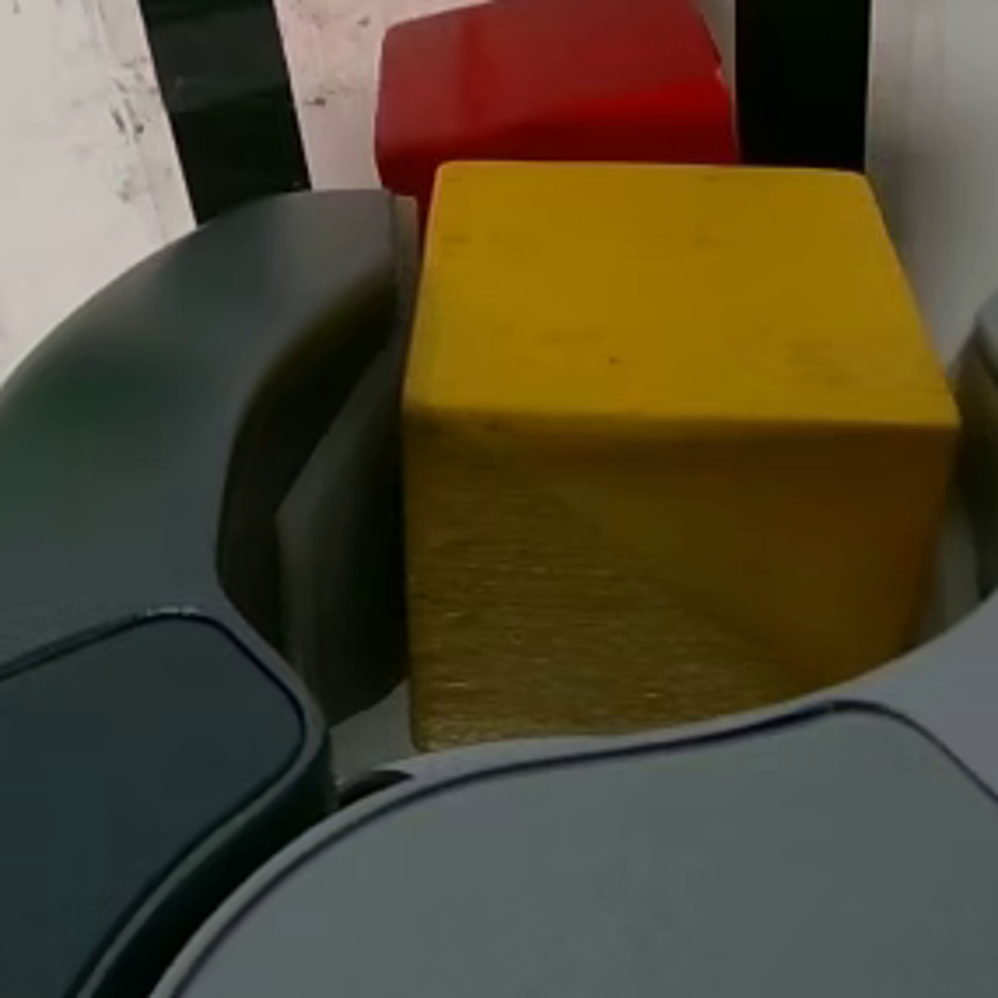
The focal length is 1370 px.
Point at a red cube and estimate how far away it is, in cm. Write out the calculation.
Position in the image: (555, 85)
Opposite edges: (375, 108), (718, 58)
Apparent size = √((718 − 375)² + (108 − 58)²) = 347 px
True size ≈ 3.8 cm
Distance = focal length × true size / apparent size = 1370 × 3.8 / 347 = 15.0 cm
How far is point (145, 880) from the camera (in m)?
0.063
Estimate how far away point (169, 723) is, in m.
0.070
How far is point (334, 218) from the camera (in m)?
0.111
